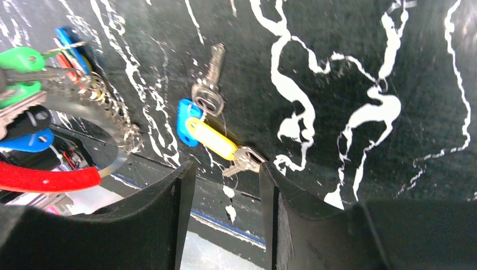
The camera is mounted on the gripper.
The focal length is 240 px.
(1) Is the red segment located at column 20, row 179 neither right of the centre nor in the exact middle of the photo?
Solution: Yes.
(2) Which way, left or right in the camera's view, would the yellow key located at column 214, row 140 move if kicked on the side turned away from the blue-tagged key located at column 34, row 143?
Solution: Left.
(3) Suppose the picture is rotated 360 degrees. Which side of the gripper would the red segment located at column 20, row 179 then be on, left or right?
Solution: Left.
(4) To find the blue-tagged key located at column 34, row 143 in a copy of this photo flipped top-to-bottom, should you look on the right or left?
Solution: Left.
